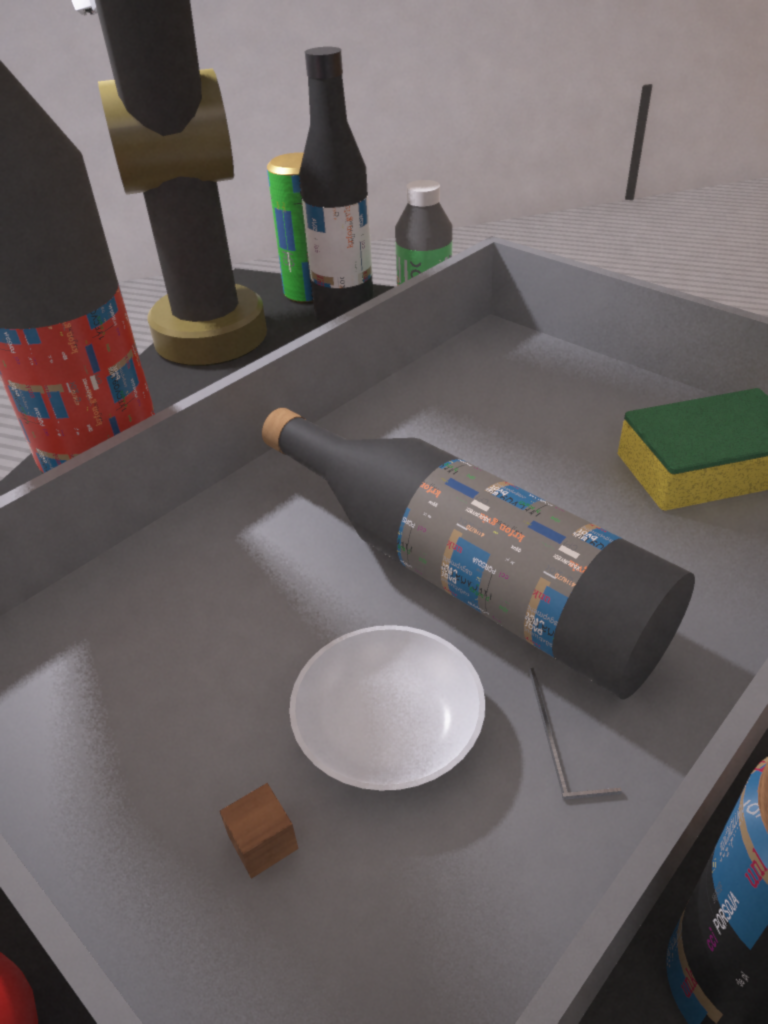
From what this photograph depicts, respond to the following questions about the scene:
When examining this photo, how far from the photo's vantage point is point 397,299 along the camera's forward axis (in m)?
0.656

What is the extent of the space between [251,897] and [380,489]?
22.9cm

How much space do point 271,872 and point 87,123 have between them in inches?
104.45

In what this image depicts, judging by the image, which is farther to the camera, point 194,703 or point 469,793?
point 194,703

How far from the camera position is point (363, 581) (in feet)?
1.665

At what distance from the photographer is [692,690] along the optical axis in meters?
0.434

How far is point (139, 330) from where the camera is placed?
251.7 cm

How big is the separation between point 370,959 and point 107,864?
13.3cm

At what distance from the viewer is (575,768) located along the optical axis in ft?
1.319

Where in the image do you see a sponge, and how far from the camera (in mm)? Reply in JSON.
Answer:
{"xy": [699, 448], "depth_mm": 534}

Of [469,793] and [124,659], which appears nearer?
[469,793]

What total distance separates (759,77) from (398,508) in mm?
3345

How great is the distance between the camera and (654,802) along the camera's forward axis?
387 mm

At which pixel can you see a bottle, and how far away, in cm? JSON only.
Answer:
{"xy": [334, 194], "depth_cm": 68.8}

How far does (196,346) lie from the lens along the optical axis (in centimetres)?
70.8

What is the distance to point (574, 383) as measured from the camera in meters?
0.671

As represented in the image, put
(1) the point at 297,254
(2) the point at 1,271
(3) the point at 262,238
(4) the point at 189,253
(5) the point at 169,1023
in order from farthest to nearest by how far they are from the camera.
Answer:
(3) the point at 262,238 > (1) the point at 297,254 > (4) the point at 189,253 > (2) the point at 1,271 > (5) the point at 169,1023

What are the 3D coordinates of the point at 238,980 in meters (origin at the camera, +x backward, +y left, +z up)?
(-0.335, 0.062, -0.199)

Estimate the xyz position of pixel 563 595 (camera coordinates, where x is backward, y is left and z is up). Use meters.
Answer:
(-0.406, -0.092, -0.043)
